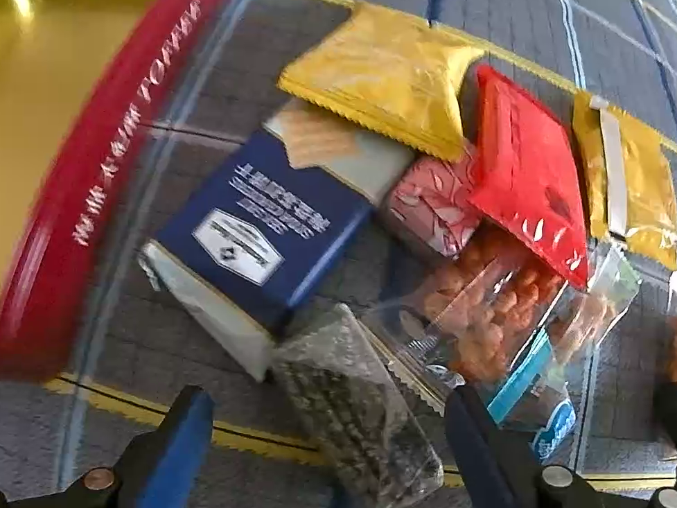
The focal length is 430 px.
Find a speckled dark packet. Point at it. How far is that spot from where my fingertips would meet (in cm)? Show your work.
Where the fingertips would meet: at (330, 393), depth: about 13.1 cm
Speckled dark packet: at (330, 372), depth: about 11.6 cm
Ahead = object depth - fingertip depth = 11.6 - 13.1 = -1.5 cm
Right of the fingertips: about 0.0 cm
Down from the fingertips: about -1.0 cm
Distance = sqrt(ahead^2 + right^2 + down^2) = sqrt((-1.5)^2 + 0.0^2 + (-1.0)^2) = 1.8 cm
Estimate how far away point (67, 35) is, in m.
0.168
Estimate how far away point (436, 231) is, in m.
0.146
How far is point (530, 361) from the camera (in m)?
0.140
